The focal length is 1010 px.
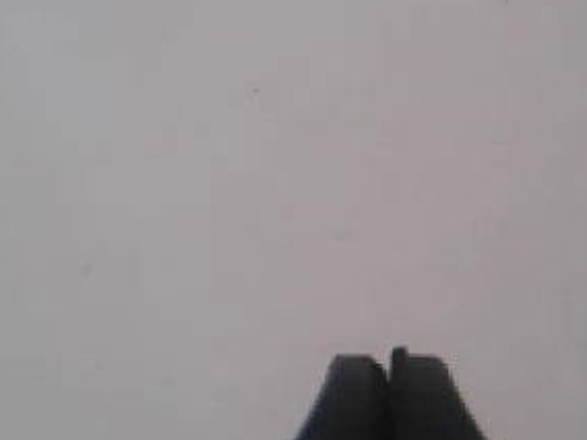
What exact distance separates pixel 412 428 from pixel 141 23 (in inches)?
11.06

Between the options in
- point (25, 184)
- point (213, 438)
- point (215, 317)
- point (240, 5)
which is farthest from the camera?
point (240, 5)

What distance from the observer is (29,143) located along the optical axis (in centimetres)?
32.8

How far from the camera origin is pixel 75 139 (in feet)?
1.067

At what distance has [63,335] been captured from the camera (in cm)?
27.7

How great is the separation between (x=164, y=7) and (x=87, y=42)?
1.14 inches

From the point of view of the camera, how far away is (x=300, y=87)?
318mm

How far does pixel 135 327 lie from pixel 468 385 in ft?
0.293

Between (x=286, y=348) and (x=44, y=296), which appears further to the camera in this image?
(x=44, y=296)

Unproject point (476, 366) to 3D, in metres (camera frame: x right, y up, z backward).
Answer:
(0.044, -0.035, -0.243)

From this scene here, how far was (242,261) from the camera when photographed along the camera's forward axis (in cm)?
27.9

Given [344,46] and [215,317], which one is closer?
[215,317]

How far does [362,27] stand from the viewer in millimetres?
329

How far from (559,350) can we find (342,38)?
0.135 m

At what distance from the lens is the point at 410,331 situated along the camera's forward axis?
0.832ft

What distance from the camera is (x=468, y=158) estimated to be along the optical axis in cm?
28.5

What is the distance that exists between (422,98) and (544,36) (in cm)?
4.5

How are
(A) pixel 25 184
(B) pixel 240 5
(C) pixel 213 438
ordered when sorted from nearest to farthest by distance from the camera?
(C) pixel 213 438 → (A) pixel 25 184 → (B) pixel 240 5

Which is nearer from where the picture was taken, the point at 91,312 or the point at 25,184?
the point at 91,312

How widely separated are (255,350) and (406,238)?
0.050m

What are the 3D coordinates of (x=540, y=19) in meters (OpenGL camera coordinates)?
(0.078, 0.063, -0.314)

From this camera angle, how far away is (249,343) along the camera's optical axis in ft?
0.860

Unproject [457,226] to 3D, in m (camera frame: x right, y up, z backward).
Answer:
(0.044, -0.002, -0.271)
